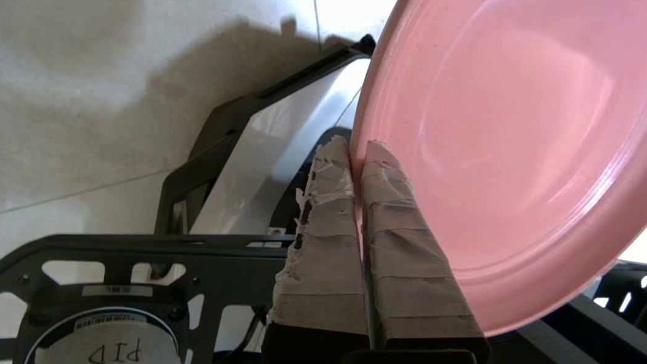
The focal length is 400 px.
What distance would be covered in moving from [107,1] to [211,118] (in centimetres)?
21.8

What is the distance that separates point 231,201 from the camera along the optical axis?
1.616ft

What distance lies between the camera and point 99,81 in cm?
60.2

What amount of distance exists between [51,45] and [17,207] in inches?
11.02

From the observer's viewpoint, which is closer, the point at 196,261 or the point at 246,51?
the point at 196,261

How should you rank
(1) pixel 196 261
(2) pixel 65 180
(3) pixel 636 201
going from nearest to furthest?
(3) pixel 636 201, (1) pixel 196 261, (2) pixel 65 180

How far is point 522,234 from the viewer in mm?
185

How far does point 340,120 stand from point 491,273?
1.085ft

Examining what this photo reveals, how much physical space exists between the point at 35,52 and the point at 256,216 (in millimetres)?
402

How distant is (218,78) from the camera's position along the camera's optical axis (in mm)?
654

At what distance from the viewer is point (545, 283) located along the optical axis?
185mm

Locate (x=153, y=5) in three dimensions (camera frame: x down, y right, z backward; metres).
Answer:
(-0.260, -0.251, -0.579)

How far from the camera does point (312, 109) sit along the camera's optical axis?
0.47m

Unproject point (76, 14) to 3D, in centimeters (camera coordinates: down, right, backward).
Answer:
(-23.7, -35.1, -55.4)

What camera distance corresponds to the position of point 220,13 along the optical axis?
0.61 metres

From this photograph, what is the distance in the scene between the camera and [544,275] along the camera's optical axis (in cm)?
18.6

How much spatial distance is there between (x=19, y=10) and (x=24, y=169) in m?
0.24

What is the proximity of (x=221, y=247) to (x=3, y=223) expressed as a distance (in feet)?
1.94

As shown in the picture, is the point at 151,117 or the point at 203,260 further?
the point at 151,117

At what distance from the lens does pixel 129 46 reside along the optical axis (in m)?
0.59

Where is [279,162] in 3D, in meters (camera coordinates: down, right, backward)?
(-0.023, -0.054, -0.485)

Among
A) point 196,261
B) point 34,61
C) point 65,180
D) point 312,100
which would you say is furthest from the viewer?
point 65,180

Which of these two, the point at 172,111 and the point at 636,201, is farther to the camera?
the point at 172,111
